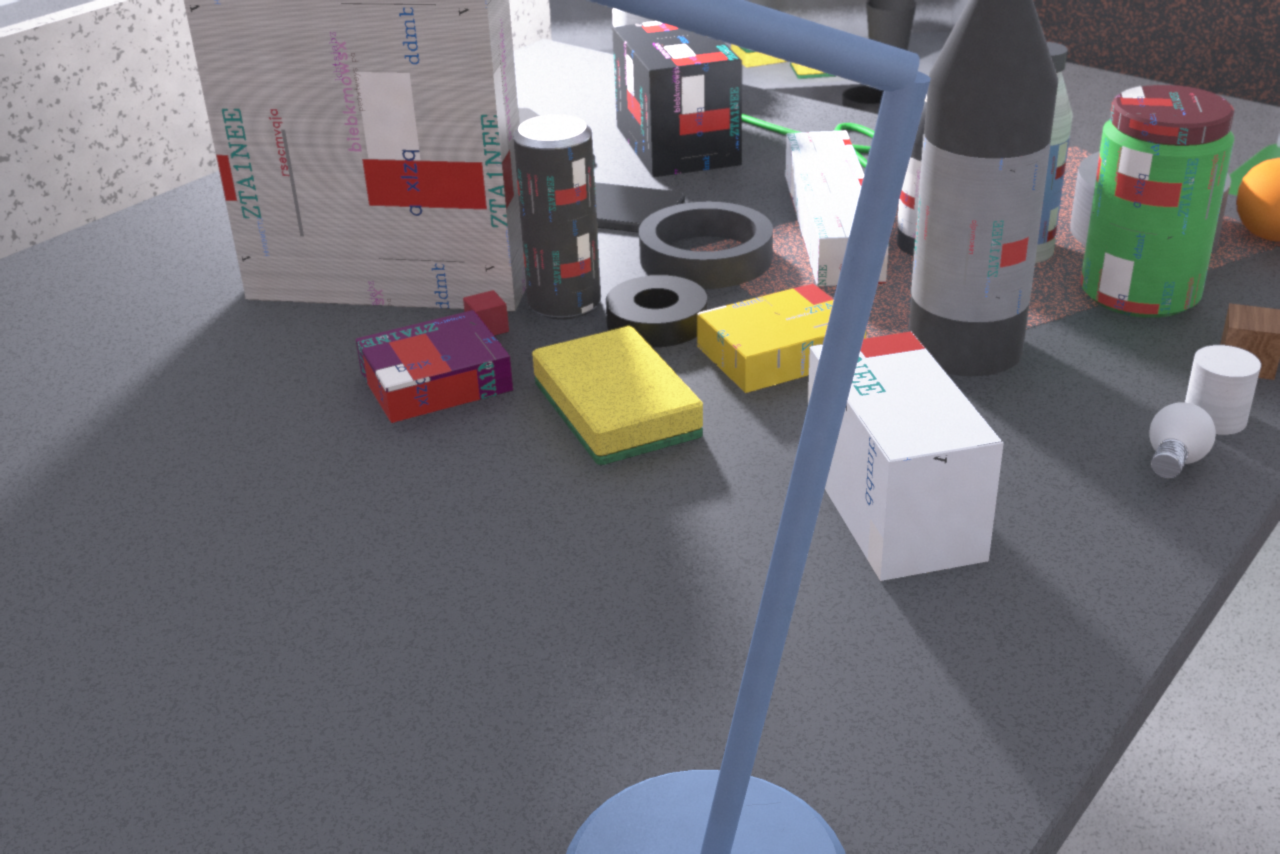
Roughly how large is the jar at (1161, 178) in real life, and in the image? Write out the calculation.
Actual size ~ 15.3 cm
Edge pixels: (1141, 316), (1175, 86)
Apparent size = sqrt((1175 - 1141)**2 + (316 - 86)**2) = 232 px
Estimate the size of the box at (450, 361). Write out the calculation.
Actual size ~ 8.9 cm
Edge pixels: (367, 382), (503, 348)
Apparent size = sqrt((503 - 367)**2 + (382 - 348)**2) = 140 px
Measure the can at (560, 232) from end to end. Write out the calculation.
Actual size ~ 14.0 cm
Edge pixels: (551, 115), (568, 318)
Apparent size = sqrt((568 - 551)**2 + (318 - 115)**2) = 204 px
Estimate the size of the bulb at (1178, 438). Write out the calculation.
Actual size ~ 3.4 cm
Edge pixels: (1159, 411), (1194, 461)
Apparent size = sqrt((1194 - 1159)**2 + (461 - 411)**2) = 61 px
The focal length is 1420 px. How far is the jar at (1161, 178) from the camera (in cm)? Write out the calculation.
Distance from the camera = focal length * actual size / apparent size = 1420 * 15.3 / 232 = 93.6 cm
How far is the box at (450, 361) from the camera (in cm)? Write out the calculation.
Distance from the camera = focal length * actual size / apparent size = 1420 * 8.9 / 140 = 90.3 cm
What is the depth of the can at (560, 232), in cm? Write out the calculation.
Distance from the camera = focal length * actual size / apparent size = 1420 * 14.0 / 204 = 97.5 cm
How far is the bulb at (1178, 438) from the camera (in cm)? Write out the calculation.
Distance from the camera = focal length * actual size / apparent size = 1420 * 3.4 / 61 = 79.1 cm
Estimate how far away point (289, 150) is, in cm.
97.2
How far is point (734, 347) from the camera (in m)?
0.907
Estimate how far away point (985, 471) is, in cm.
72.5
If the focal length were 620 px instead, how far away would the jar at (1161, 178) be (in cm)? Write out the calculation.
Distance from the camera = focal length * actual size / apparent size = 620 * 15.3 / 232 = 40.9 cm
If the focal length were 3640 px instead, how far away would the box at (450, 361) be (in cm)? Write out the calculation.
Distance from the camera = focal length * actual size / apparent size = 3640 * 8.9 / 140 = 231.4 cm
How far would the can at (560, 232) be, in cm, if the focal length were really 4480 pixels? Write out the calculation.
Distance from the camera = focal length * actual size / apparent size = 4480 * 14.0 / 204 = 307.5 cm
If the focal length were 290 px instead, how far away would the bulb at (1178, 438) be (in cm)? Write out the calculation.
Distance from the camera = focal length * actual size / apparent size = 290 * 3.4 / 61 = 16.2 cm
